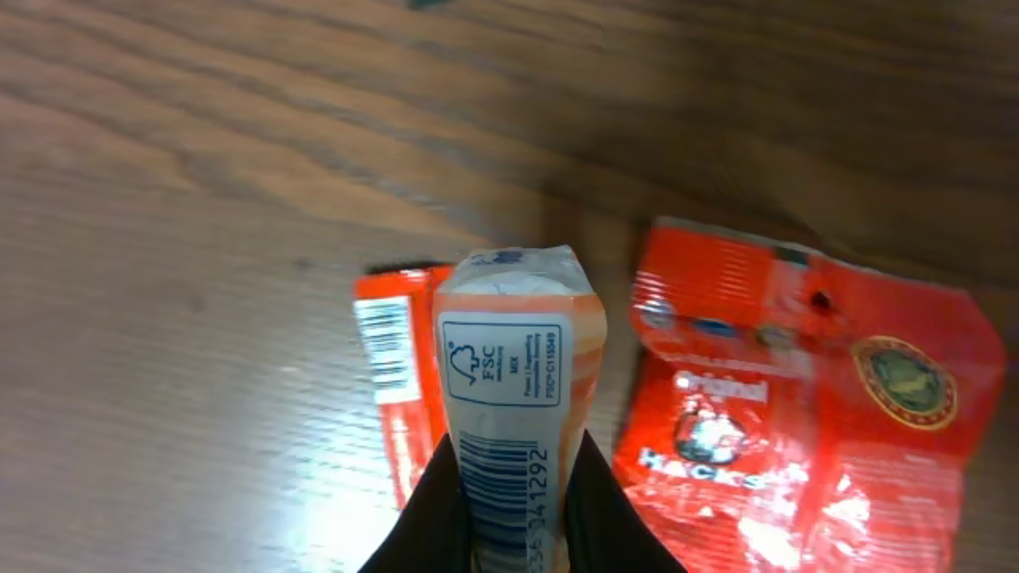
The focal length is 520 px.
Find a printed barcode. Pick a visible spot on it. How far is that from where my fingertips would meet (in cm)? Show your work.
Where the fingertips would meet: at (503, 473), depth ≈ 9.5 cm
Printed barcode: at (384, 312), depth ≈ 16.2 cm
Forward = object depth - fingertip depth = 16.2 - 9.5 = 6.7 cm
Right of the fingertips ≈ -3.7 cm
Down from the fingertips ≈ -2.6 cm
Distance = √(forward² + right² + down²) = √(6.7² + (-3.7)² + (-2.6)²) = 8.1 cm
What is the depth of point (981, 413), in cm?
14.6
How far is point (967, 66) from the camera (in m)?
0.165
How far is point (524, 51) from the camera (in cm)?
16.6
